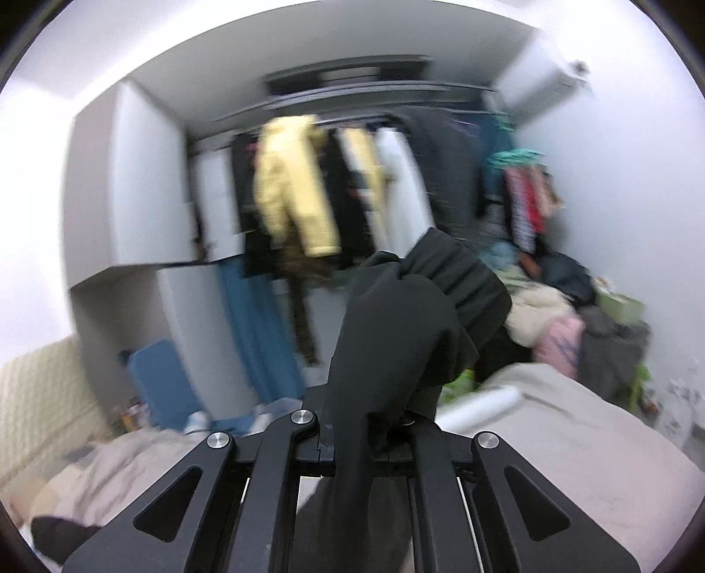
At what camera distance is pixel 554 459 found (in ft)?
1.277

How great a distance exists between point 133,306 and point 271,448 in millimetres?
1682

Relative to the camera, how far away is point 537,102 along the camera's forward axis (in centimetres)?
115.0

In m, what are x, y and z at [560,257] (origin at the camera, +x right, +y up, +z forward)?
(1.299, 0.234, 1.289)

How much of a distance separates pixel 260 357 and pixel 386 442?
215.7 cm

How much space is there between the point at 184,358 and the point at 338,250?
1.003 meters

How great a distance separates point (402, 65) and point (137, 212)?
5.911 feet

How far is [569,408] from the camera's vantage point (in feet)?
1.638

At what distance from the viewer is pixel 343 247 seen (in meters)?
1.128

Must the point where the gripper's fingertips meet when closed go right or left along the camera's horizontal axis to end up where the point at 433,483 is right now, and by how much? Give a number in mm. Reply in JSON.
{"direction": "right", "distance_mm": 21}

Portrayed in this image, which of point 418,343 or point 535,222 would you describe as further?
point 535,222

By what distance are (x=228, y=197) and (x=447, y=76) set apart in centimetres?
191.3

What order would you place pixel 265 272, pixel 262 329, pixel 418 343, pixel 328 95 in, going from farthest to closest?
pixel 262 329, pixel 265 272, pixel 328 95, pixel 418 343

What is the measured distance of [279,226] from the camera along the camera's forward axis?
1.113 meters

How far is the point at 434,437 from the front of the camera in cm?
7.4

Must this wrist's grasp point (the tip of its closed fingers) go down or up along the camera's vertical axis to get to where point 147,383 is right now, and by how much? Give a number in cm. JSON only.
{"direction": "down", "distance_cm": 34.6}

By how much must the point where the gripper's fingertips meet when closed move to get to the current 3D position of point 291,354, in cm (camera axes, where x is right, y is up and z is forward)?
(-46.8, -44.0, 199.5)

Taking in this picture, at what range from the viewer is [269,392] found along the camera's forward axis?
207.2 centimetres

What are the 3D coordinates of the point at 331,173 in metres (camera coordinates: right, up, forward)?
(-0.077, 0.515, 1.064)

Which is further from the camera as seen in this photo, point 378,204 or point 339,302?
point 339,302

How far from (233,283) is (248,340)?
46.9cm

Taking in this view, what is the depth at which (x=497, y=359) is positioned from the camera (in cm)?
156.9

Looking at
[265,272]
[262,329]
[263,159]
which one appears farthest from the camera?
[262,329]

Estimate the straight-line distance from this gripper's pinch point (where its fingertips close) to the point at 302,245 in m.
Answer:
1.014

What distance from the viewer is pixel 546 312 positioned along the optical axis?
124.7cm

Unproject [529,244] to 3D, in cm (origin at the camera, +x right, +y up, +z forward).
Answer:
(101.6, 28.5, 126.5)

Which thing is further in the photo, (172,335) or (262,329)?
(262,329)
